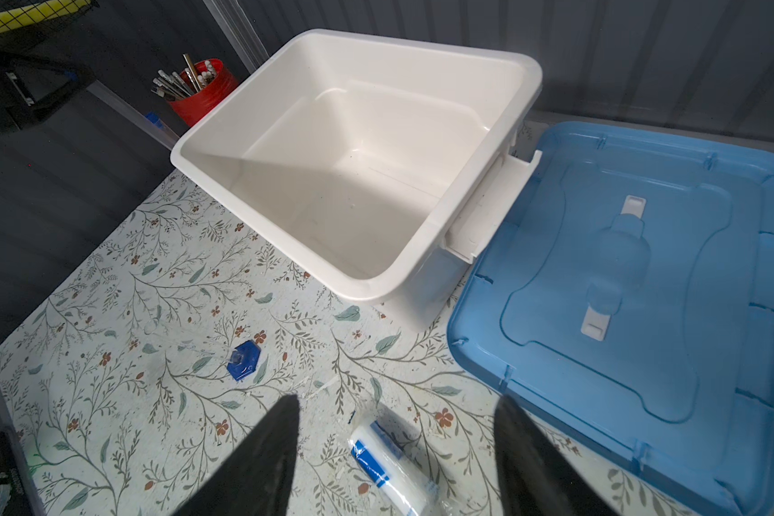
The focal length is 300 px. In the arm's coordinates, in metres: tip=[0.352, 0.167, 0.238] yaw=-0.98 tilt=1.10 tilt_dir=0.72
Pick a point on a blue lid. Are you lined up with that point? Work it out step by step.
Blue lid: at (624, 315)
Spot straight below the gripper: (455, 448)
Offset right in the picture ≈ 0.170 m
Offset up in the picture ≈ 0.094 m
Picture right, in the arm's axes = (cos(yaw), sin(yaw)) = (cos(-0.98), sin(-0.98)) = (0.557, -0.830)
Picture up, in the arm's axes = (-sin(yaw), cos(yaw)) = (0.830, 0.557)
Move = offset right × picture right + offset up × picture up = 0.170 × (0.557, -0.830) + 0.094 × (0.830, 0.557) = (0.173, -0.089) m
Target = tip + move = (0.352, 0.167) + (0.173, -0.089) = (0.525, 0.078) m
Length of the move = √(0.173² + (-0.089)²) = 0.195 m
Lined up (within 0.02 m)? 0.195 ≥ 0.02, so no
